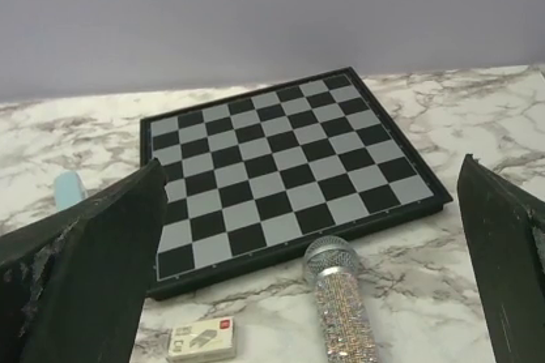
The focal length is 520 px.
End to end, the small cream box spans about 6 cm.
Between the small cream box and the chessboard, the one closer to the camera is the small cream box.
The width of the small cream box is 3 cm.
